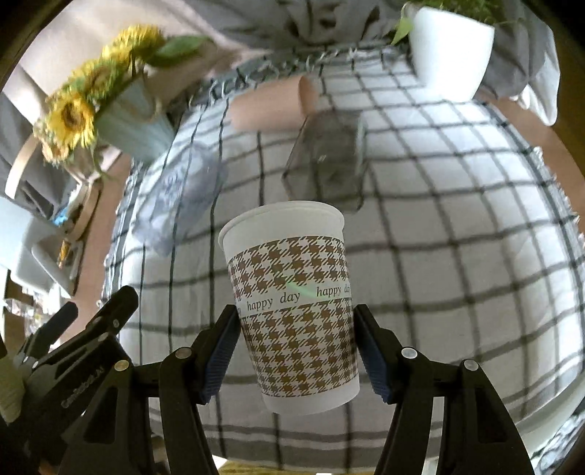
Operator: What's the as-the-crow-flies distance from the spot at pixel (429, 215) to the white paper cup at (293, 307) in inches? Not visible? Then just say "absent".
Robot: 6.7 inches
Operator: distance camera the pink cup
(in inches)
Not visible? Then just say "absent".
Robot: 9.1 inches
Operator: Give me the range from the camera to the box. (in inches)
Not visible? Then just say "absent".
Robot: absent
